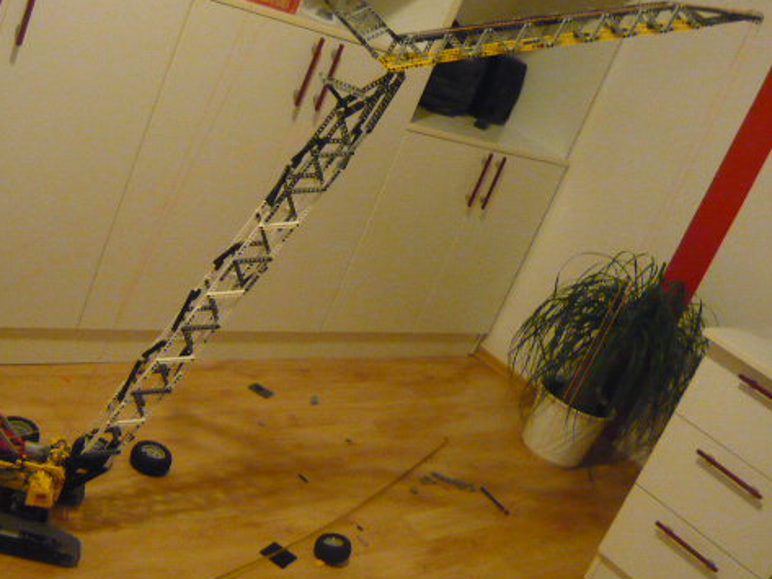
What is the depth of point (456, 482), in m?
2.851
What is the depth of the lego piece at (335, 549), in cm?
231.4
